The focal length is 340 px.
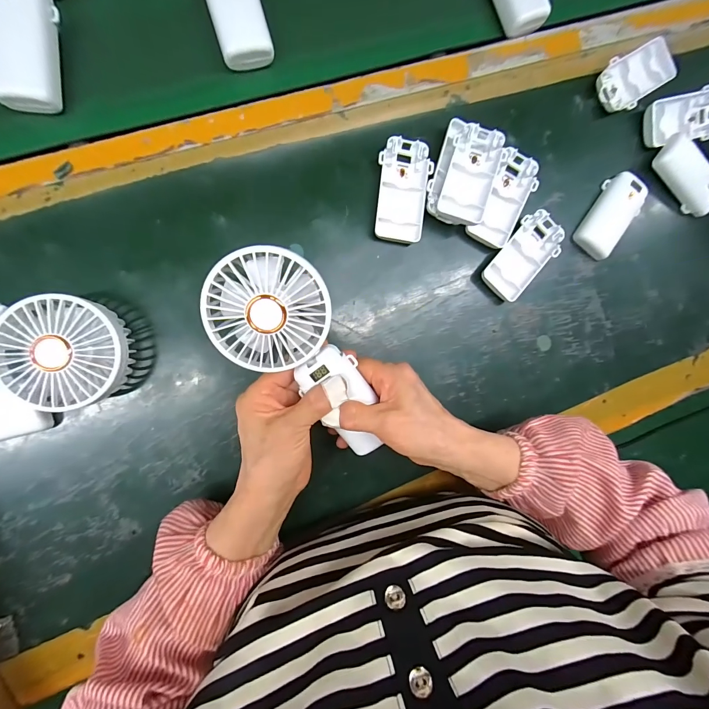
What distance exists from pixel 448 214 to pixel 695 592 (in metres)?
0.326

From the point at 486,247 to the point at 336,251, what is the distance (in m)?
0.156

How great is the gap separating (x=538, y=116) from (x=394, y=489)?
42.7 cm

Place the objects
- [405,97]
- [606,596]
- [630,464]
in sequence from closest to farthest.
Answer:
[606,596], [630,464], [405,97]

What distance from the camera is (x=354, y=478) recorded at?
33.3cm

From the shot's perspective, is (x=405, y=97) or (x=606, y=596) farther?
(x=405, y=97)

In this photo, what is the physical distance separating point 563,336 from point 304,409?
0.991 ft

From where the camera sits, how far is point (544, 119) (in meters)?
0.365

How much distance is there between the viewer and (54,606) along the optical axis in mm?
295

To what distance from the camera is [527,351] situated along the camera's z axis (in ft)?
1.194

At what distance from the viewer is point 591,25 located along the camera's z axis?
1.186ft

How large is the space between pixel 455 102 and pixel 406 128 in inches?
2.38

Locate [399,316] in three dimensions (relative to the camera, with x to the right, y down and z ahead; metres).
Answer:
(0.044, -0.037, 0.335)

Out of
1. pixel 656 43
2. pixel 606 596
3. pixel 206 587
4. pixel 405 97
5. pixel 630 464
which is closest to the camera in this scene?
pixel 606 596

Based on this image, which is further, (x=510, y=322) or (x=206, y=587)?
(x=510, y=322)

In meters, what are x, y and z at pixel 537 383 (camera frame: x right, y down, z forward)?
(0.197, 0.032, 0.363)

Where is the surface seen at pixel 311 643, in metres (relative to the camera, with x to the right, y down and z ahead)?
(-0.024, 0.162, 0.188)

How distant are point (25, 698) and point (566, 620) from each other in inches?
17.28

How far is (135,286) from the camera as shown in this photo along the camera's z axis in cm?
29.9

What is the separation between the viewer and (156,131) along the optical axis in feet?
0.957

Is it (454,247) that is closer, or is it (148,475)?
(148,475)

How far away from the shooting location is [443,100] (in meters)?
0.338

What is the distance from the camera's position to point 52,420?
11.31 inches
